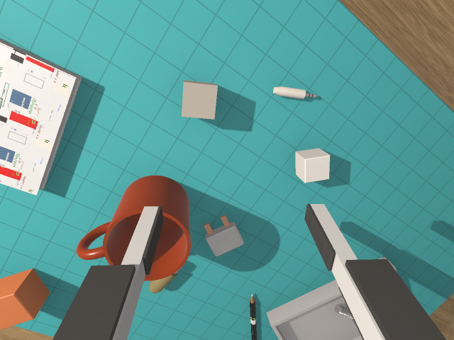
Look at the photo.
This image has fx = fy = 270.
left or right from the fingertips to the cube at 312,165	Right.
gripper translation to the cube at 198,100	Left: 1.0 inches, up: 1.6 inches and forward: 4.6 inches.
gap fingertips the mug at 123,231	6.8 inches.
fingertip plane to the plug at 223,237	4.6 inches.
